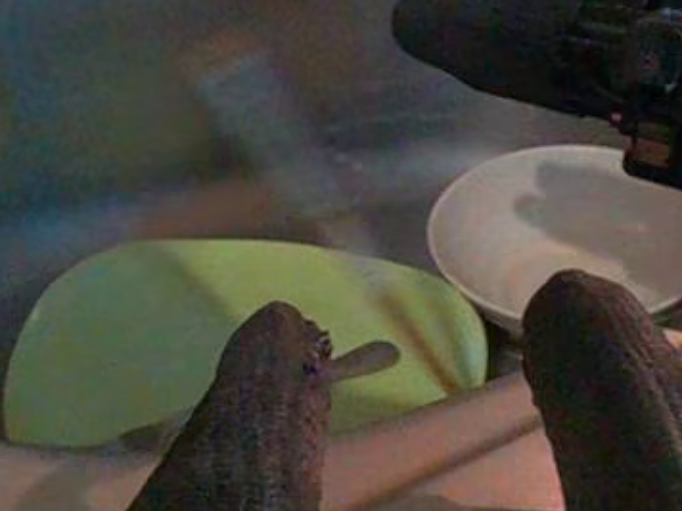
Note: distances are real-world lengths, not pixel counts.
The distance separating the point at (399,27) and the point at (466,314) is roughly 22.0 centimetres.
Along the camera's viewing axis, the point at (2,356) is 37.9 centimetres out.
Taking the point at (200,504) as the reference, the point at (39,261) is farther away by 36.1 centimetres.
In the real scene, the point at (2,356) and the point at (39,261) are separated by 6.5 centimetres, point to point.
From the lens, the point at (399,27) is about 22.7 centimetres away.
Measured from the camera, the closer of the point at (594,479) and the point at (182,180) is the point at (594,479).
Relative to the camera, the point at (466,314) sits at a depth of 41.6 centimetres.
